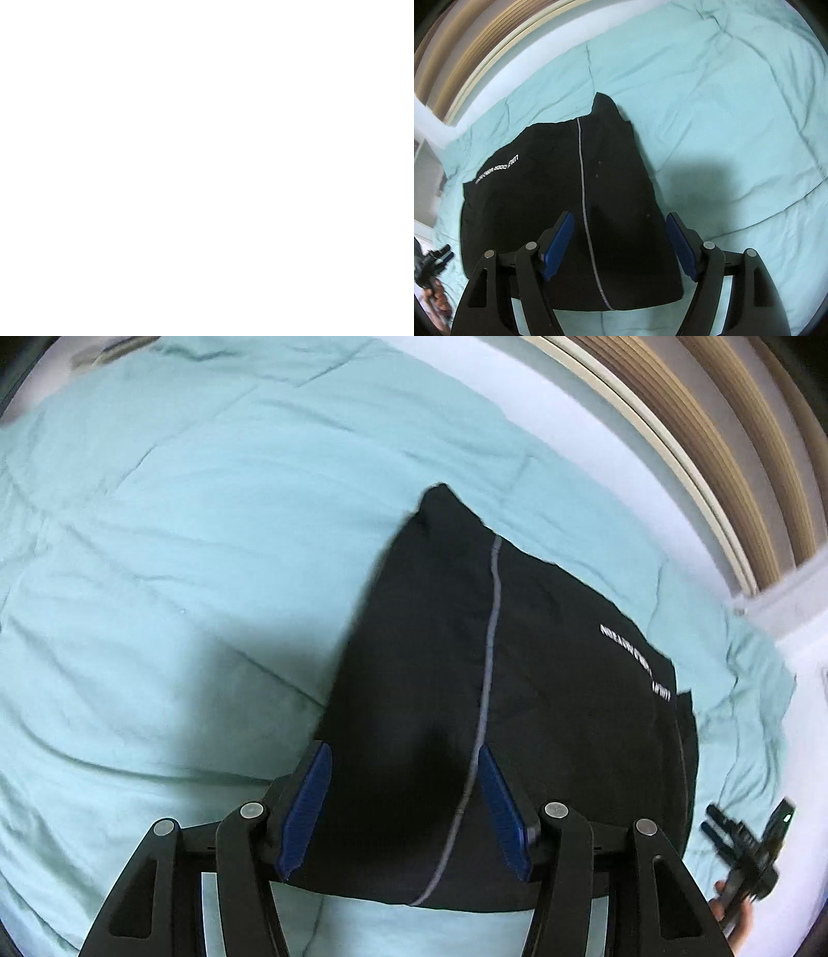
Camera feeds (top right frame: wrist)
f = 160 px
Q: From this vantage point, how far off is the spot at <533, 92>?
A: 37.8 cm
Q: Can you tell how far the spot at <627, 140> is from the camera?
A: 21.5 cm
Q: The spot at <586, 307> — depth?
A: 11.8 cm
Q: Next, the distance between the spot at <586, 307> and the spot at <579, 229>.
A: 8.8 cm
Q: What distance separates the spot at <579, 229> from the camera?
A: 16.0 cm
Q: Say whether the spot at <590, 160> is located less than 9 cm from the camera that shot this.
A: no
